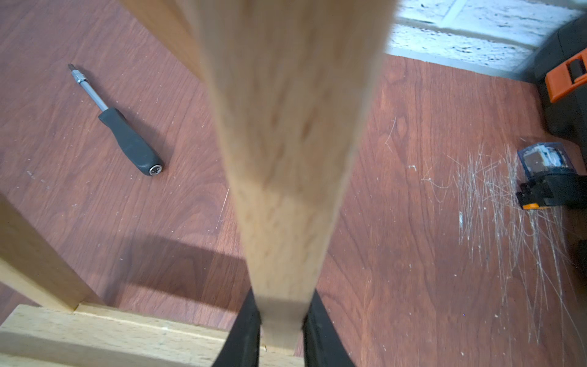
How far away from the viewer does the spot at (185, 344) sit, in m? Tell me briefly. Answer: In this image, the depth of the spot at (185, 344) is roughly 0.138 meters.
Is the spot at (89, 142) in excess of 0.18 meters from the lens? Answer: Yes.
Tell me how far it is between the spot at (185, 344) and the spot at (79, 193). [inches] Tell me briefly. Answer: Between the spot at (185, 344) and the spot at (79, 193), the distance is 7.3 inches.
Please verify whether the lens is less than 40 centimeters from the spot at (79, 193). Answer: Yes.
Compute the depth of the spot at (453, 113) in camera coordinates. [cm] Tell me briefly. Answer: The range from the camera to the spot at (453, 113) is 26.7 centimeters.
